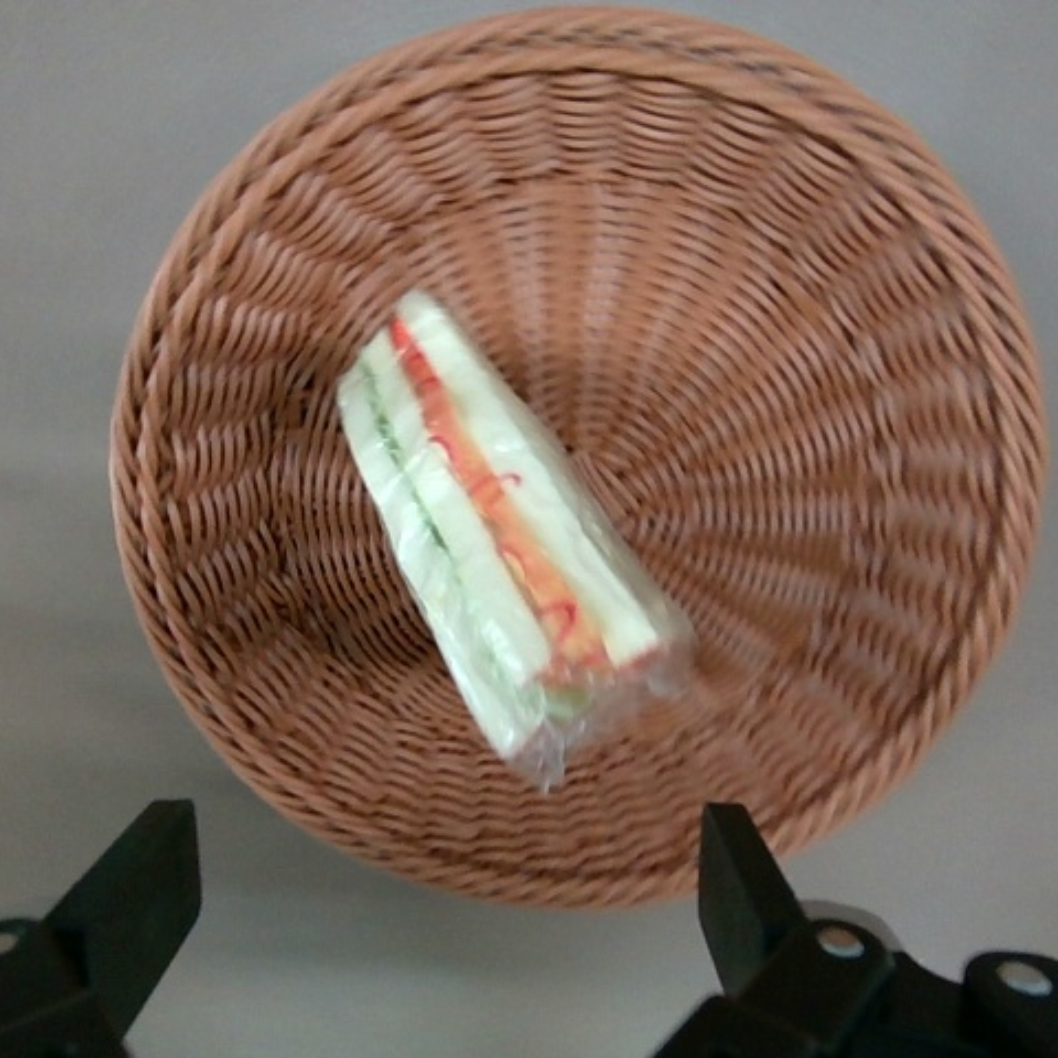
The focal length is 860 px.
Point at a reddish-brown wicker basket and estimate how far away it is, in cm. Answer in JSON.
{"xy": [726, 274], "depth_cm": 28.6}
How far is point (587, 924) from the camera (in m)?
0.39
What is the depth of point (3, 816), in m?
0.37
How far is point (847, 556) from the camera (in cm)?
31.4
